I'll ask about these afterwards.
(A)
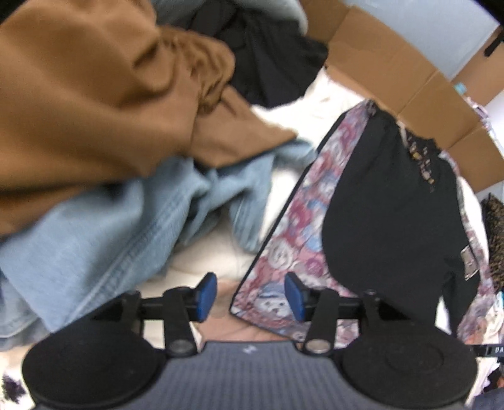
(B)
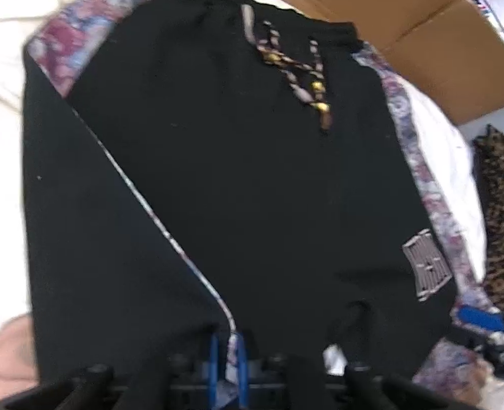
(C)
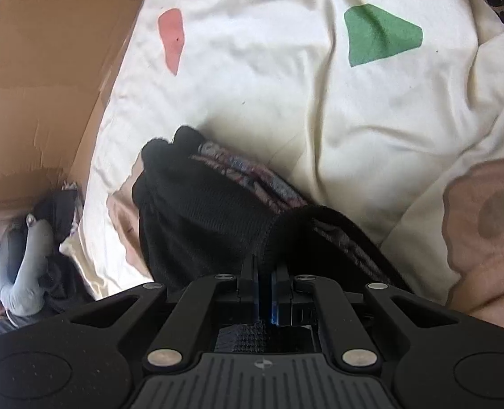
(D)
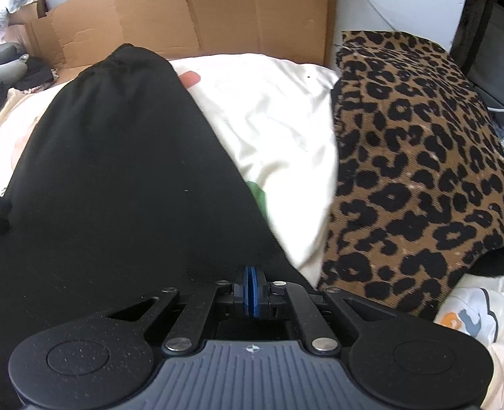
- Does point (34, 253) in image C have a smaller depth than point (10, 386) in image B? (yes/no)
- No.
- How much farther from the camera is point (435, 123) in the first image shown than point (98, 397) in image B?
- 18.5 inches.
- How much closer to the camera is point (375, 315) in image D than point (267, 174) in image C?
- 6.7 inches.
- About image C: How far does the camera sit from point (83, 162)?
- Approximately 26.7 inches.
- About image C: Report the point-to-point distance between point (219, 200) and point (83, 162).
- Approximately 22.4 inches.
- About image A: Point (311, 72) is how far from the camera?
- Approximately 13.1 inches.
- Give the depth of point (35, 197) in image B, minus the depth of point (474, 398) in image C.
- 6.5 inches.
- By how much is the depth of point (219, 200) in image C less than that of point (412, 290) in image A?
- 1.6 inches.
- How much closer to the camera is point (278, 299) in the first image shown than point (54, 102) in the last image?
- 2.4 inches.
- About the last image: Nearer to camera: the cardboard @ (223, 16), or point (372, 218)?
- Point (372, 218).
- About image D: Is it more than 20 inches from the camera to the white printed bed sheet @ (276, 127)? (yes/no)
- No.
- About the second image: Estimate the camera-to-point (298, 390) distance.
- Approximately 3.1 inches.
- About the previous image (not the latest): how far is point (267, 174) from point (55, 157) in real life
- Approximately 26.1 inches.
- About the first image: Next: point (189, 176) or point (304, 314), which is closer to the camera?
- Point (304, 314).
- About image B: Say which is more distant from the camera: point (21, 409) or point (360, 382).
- Point (360, 382).
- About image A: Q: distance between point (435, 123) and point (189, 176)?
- Approximately 32.2 inches.
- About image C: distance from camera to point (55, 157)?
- Approximately 27.1 inches.
